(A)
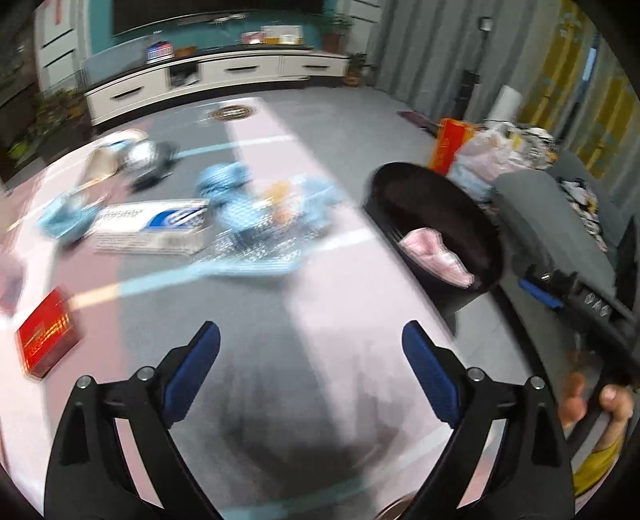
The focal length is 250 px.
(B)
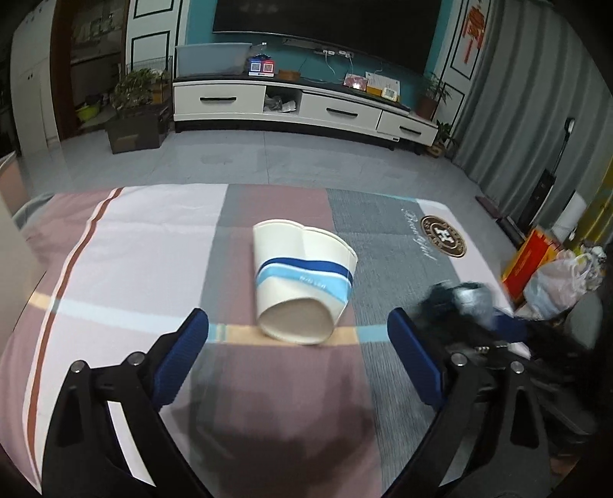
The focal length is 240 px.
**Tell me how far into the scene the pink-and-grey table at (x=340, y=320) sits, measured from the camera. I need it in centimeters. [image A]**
19.4 centimetres

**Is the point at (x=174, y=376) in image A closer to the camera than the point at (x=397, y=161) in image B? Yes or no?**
yes

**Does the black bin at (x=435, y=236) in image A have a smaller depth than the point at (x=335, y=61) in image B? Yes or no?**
yes

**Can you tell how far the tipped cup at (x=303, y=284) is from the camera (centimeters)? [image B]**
13.8 centimetres

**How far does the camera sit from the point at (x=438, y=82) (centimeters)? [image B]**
141.6 centimetres

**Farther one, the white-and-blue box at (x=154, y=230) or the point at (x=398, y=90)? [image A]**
the point at (x=398, y=90)

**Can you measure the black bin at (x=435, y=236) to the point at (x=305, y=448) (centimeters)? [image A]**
37.9 centimetres

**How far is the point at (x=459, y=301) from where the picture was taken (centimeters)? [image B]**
12.3 centimetres

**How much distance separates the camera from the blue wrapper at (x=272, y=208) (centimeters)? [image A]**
21.9 centimetres

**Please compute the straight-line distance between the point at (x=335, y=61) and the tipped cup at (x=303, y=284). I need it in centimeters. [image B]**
184.8 centimetres

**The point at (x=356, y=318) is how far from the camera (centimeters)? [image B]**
17.9 centimetres

